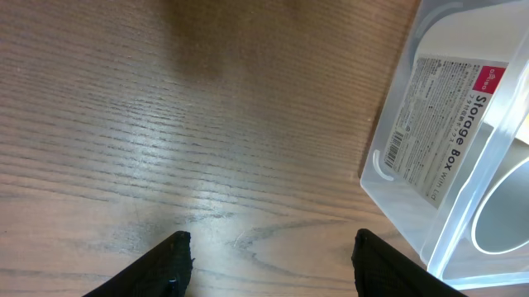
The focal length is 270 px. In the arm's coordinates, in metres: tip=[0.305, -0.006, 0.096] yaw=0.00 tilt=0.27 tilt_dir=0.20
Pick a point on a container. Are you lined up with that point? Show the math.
Container: at (447, 164)
Where the gripper would land: (229, 139)
Offset right in the image ~ 0.111 m
Offset up in the image ~ 0.005 m (measured parallel to the ground, though from here the point appears below the landing spot)
Image right, in the arm's axes = (cos(yaw), sin(yaw)) = (cos(0.00), sin(0.00)) = (1.000, 0.000)
Image up, in the arm's axes = (-sin(yaw), cos(yaw)) = (0.000, 1.000)
Move = offset right * image right + offset up * image up = 0.111 * (1.000, 0.000) + 0.005 * (0.000, 1.000) = (0.111, 0.005) m
New position = tip + move = (0.305, -0.006) + (0.111, 0.005) = (0.416, -0.001) m
Length of the move = sqrt(0.111**2 + 0.005**2) = 0.111 m
Lined up (within 0.02 m)? 0.111 >= 0.02, so no
